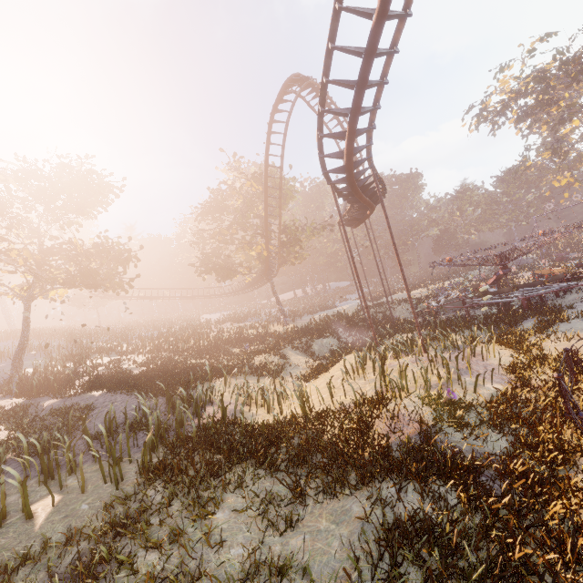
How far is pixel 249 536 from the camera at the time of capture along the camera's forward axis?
5.08 meters

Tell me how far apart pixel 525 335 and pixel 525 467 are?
9.35 meters

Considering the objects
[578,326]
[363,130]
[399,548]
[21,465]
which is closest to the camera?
[399,548]

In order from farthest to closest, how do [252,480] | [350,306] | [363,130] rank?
1. [350,306]
2. [363,130]
3. [252,480]

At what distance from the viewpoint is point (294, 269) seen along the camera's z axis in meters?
78.3

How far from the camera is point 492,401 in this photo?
8.05 meters

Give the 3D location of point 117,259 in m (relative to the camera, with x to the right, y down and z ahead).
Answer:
(-13.68, -2.55, 22.98)

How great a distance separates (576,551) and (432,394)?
15.0 feet

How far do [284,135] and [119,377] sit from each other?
22029mm

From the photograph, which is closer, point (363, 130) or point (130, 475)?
point (130, 475)

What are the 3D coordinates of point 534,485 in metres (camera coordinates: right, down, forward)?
(4.80, 3.84, 5.76)

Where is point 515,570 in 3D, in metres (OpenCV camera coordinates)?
(3.02, 3.77, 3.94)

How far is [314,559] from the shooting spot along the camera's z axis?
14.9ft

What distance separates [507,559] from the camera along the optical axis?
170 inches

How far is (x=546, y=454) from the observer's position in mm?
6227

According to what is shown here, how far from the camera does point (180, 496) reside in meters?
6.04

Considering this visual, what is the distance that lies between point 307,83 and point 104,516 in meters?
30.0

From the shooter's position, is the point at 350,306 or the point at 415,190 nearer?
the point at 350,306

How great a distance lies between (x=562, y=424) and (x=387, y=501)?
5.28 metres

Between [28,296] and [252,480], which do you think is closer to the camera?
[252,480]

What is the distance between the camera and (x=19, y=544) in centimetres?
545

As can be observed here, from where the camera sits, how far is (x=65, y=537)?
5.43m

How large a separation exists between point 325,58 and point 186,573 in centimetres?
1306
